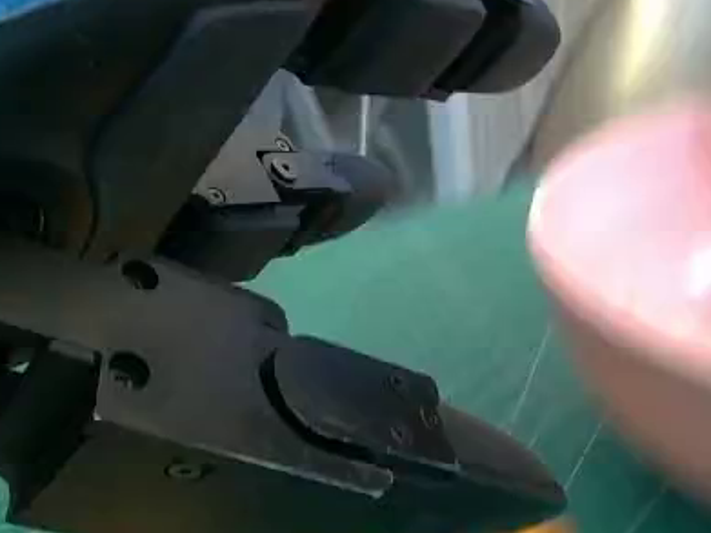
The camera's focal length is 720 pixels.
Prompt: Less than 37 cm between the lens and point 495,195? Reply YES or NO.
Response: NO

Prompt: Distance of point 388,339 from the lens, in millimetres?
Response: approx. 382 mm

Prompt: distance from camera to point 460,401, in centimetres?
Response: approx. 33.4 cm

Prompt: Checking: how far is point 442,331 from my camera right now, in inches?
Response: approx. 15.0 in

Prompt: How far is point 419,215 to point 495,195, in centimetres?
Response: approx. 5.8 cm

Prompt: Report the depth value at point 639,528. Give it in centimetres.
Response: approx. 26.5 cm

